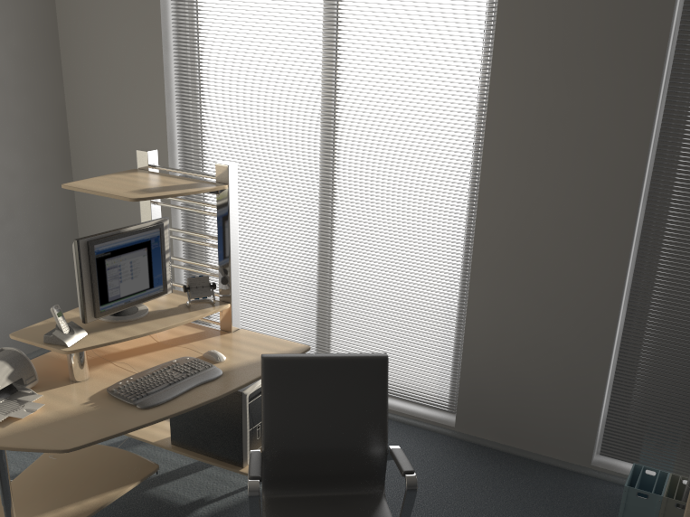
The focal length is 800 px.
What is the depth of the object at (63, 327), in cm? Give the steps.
Edges: (51, 307), (84, 337)
True span ≈ 18.8 cm
Span in the image = √((84 - 51)² + (337 - 307)²) = 45 px
Distance = focal length · true span / span in the image = 800 · 18.8 / 45 = 334.2 cm
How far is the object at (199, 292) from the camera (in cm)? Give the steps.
Edges: (182, 286), (216, 286)
True span ≈ 16.3 cm
Span in the image = 216 - 182 = 34 px
Distance = focal length · true span / span in the image = 800 · 16.3 / 34 = 383.5 cm
